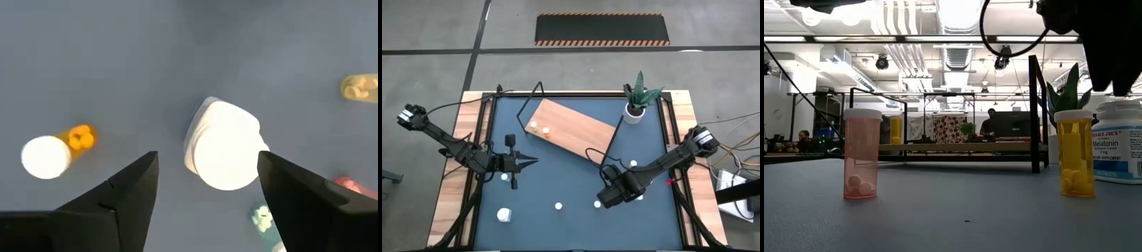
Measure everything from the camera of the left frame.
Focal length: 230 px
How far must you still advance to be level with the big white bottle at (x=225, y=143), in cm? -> 1.2
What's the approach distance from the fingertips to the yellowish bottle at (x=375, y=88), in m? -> 0.069
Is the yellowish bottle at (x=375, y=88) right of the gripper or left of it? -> right
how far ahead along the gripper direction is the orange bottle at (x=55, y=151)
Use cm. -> 2.9
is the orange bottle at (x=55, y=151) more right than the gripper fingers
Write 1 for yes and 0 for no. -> 0
